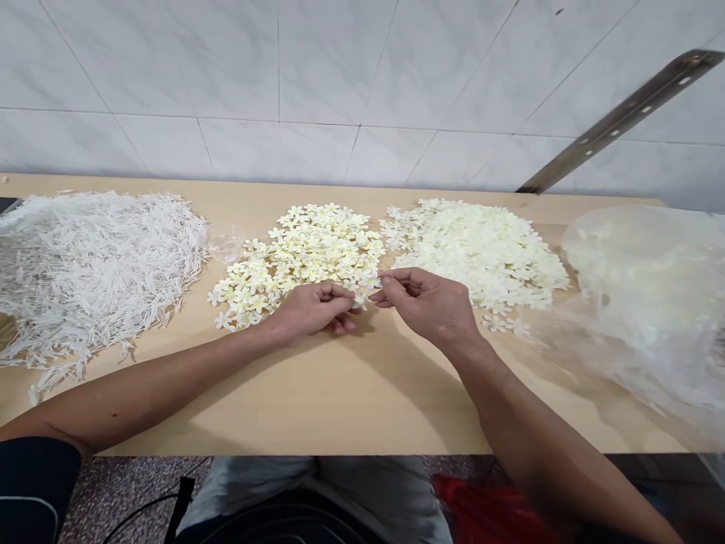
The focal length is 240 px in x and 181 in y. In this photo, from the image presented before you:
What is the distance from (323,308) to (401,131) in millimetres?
476

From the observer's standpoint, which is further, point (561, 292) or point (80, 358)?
point (561, 292)

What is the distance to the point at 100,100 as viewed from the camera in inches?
11.43

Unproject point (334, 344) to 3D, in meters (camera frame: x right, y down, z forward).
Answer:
(-0.041, 0.136, 0.342)

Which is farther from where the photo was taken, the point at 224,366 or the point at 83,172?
the point at 83,172

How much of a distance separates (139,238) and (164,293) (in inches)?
5.06

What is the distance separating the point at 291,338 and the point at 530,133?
2.198 feet

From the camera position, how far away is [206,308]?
310 millimetres

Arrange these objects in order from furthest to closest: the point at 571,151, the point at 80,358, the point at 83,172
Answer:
1. the point at 571,151
2. the point at 83,172
3. the point at 80,358

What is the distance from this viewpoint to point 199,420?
9.34 inches

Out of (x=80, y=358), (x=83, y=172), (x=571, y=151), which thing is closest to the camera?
(x=80, y=358)

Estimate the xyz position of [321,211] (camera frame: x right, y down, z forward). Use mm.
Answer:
(-85, -163, 478)

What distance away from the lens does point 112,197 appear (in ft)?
1.110

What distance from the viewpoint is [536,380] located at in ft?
1.367

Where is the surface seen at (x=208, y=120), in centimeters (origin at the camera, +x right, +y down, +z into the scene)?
(-27.8, -37.1, 37.1)

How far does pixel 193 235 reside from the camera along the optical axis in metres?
0.359

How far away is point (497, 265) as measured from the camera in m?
0.483

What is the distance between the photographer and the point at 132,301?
26.5 cm

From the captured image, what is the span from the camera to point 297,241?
0.394m

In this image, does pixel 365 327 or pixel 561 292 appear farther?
pixel 561 292

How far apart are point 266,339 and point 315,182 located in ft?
1.596

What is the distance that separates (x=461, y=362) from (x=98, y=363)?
43.9 centimetres

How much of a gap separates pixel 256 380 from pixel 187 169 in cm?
58.3
